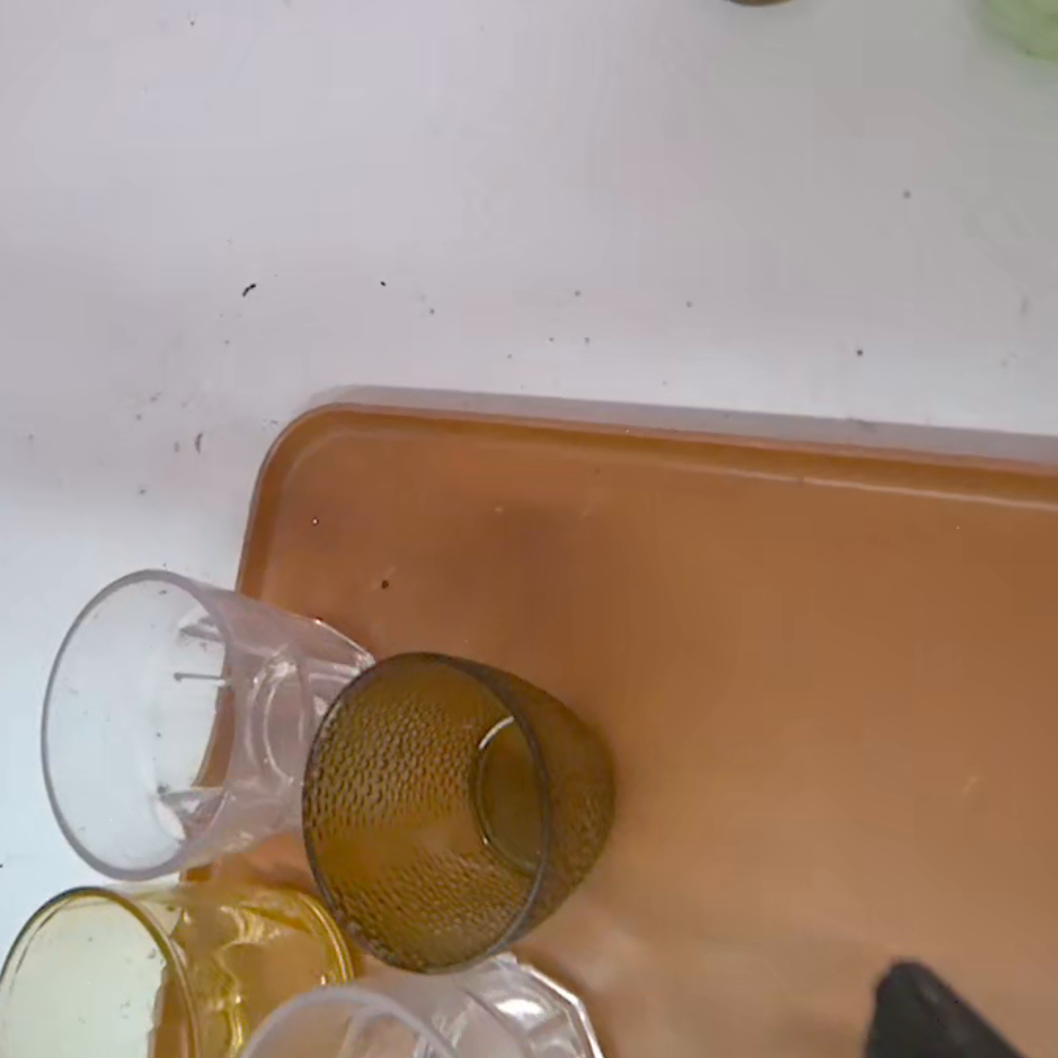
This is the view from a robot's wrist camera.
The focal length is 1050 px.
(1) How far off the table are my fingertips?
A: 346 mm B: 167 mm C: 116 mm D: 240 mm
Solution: D: 240 mm
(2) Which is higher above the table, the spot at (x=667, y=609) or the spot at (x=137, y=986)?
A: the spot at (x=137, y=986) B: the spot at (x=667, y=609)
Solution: A: the spot at (x=137, y=986)
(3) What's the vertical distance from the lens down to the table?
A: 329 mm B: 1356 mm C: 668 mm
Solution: A: 329 mm
